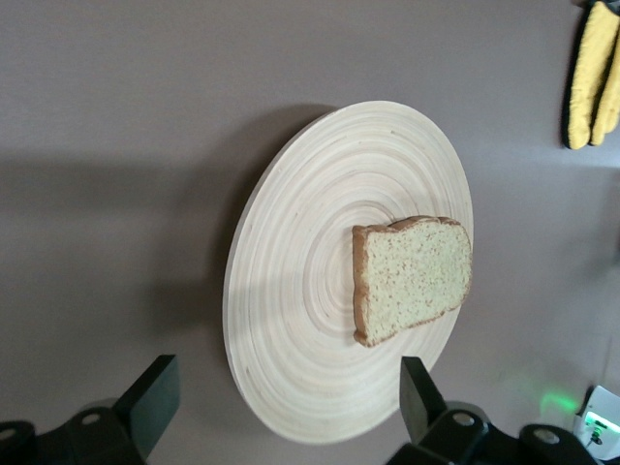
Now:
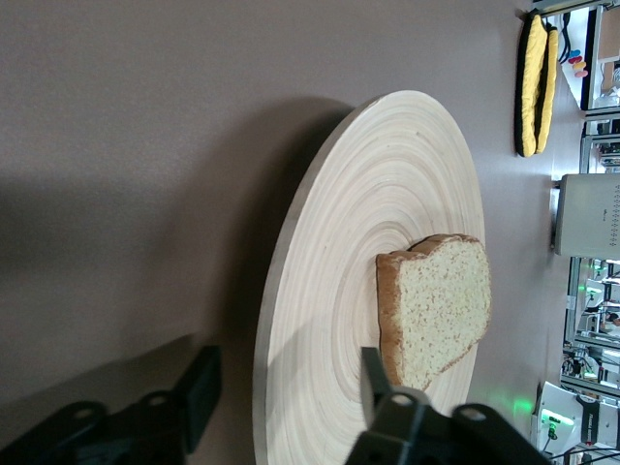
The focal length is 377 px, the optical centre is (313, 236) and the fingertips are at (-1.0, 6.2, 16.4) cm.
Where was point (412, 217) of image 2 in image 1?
[393, 199]
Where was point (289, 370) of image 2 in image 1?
[257, 299]
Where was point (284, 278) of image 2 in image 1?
[246, 229]
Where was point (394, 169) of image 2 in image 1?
[371, 159]
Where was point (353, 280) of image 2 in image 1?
[327, 242]
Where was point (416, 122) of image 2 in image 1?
[388, 123]
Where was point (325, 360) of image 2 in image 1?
[295, 296]
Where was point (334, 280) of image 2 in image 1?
[307, 239]
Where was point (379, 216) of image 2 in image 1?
[356, 195]
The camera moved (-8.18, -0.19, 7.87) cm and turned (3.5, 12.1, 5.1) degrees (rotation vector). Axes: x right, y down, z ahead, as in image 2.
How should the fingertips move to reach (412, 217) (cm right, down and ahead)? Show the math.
Match in image 1: (393, 199)
Lens distortion: small
Corrected for the turn = (393, 199) rotated by (-3.5, -12.1, -5.1) degrees = (310, 219)
Parallax in x = 310 - 412 = -102 px
Pixels from centre = 310 - 313 = -3 px
Depth = (focal length * move right - pixels from centre * move ahead) / parallax = (377 * (-8.18) - (-3) * 7.87) / (-102) = (-3083.86 - (-23.61)) / (-102) = -3060.25 / (-102) = 30.0 cm
Right of the camera = (x - centre x) * depth / focal length = (412 - 313) * 30.0 / 377 = 7.9 cm
Down from the camera = (y - centre y) * depth / focal length = (217 - 236) * 30.0 / 377 = -1.5 cm
From the fingertips = (right, down, depth) - fingertips = (7.9, -1.5, 30.0) - (-1.0, 6.2, 16.4) = (8.9, -7.7, 13.6) cm
If I closed now, would that point be between the fingertips? no
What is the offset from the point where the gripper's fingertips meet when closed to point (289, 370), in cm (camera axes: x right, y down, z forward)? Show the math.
Match in image 1: (257, 299)
Lens distortion: small
Corrected for the turn = (257, 299) rotated by (-3.5, -12.1, -5.1) degrees = (178, 336)
Parallax in x = 178 - 289 = -111 px
Pixels from centre = 178 - 313 = -135 px
Depth = (focal length * move right - pixels from centre * move ahead) / parallax = (377 * (-8.18) - (-135) * 7.87) / (-111) = (-3083.86 - (-1062.45)) / (-111) = -2021.41 / (-111) = 18.2 cm
Right of the camera = (x - centre x) * depth / focal length = (289 - 313) * 18.2 / 377 = -1.2 cm
Down from the camera = (y - centre y) * depth / focal length = (370 - 236) * 18.2 / 377 = 6.5 cm
From the fingertips = (right, down, depth) - fingertips = (-1.2, 6.5, 18.2) - (-1.0, 6.2, 16.4) = (-0.2, 0.3, 1.8) cm
If I closed now, would that point be between the fingertips? no
